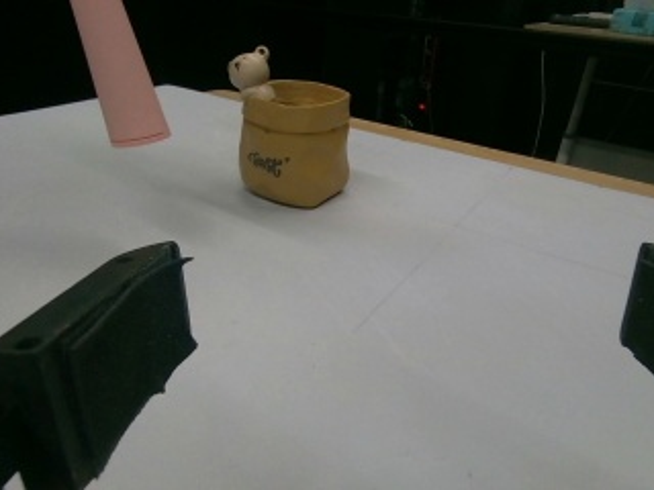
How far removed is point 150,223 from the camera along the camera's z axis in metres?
0.313

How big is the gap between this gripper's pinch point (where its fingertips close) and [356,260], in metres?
0.163

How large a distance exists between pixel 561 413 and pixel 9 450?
0.185 m

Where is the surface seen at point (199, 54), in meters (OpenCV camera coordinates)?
(-0.349, -0.528, 1.259)

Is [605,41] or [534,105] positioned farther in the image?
[534,105]

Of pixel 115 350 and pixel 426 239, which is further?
pixel 426 239

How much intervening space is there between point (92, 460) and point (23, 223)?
0.989ft

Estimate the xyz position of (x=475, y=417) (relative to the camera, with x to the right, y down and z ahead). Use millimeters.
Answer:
(60, 70, 176)

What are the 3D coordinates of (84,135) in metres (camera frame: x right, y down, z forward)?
(-0.240, -0.110, 0.466)

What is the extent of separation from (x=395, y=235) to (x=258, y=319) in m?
0.117

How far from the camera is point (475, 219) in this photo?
12.66 inches

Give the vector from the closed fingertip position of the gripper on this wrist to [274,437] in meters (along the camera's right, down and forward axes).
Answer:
(-0.038, 0.067, 0.060)

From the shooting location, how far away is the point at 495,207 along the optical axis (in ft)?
1.113

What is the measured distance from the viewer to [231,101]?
0.596 meters

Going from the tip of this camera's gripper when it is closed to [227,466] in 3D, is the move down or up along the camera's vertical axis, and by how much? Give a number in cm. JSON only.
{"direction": "down", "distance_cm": 7.3}

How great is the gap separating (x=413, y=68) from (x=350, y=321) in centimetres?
190.9

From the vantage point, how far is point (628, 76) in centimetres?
133.5

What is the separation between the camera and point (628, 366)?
19.5 cm

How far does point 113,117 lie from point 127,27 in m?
0.047

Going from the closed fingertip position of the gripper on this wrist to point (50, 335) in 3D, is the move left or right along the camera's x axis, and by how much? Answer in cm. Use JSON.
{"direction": "left", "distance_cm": 5.4}

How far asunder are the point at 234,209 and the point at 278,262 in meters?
0.080

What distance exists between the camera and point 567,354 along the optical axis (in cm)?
20.4

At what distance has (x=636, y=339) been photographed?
0.079 m

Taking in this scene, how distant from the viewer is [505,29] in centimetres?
102.1

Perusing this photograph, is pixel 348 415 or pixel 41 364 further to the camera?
pixel 348 415

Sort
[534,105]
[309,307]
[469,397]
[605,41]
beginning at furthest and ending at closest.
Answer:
1. [534,105]
2. [605,41]
3. [309,307]
4. [469,397]

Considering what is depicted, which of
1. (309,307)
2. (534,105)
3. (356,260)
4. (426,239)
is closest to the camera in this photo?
(309,307)
